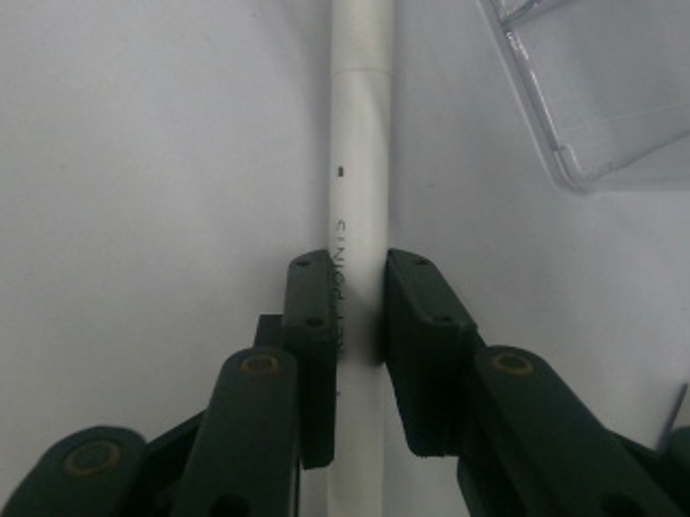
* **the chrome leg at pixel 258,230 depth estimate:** not visible
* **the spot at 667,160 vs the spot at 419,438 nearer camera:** the spot at 419,438
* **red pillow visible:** NO
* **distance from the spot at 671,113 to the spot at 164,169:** 12 centimeters
